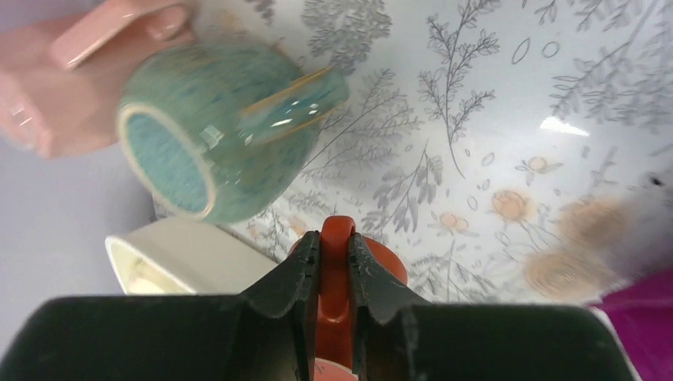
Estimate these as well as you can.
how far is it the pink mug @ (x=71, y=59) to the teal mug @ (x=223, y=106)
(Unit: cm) 9.1
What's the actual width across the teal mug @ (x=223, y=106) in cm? 9.8
